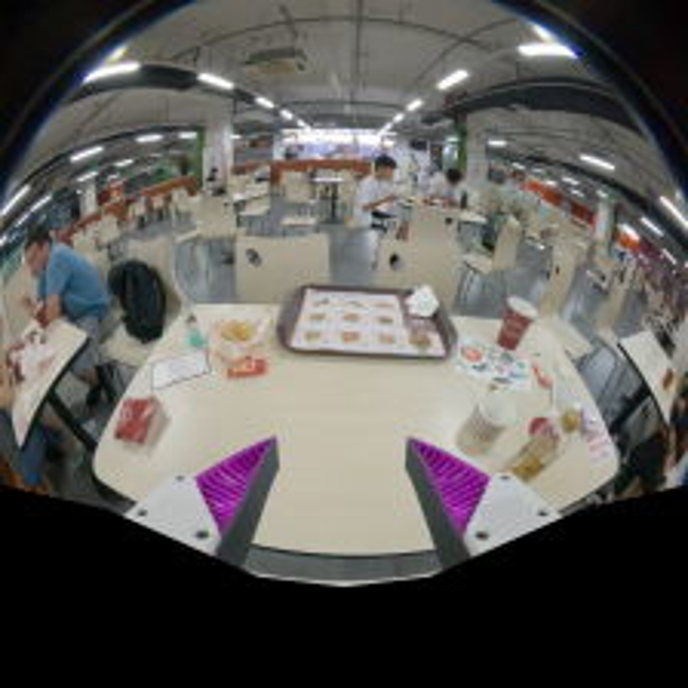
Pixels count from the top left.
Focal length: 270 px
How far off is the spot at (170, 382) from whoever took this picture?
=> 0.488 metres
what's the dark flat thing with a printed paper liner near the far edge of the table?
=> a serving tray
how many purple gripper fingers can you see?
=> there are two purple gripper fingers.
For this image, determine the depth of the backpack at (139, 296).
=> 0.910 metres
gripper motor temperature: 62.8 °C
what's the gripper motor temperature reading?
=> 62.8 °C
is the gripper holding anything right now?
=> no, the gripper is open and empty.
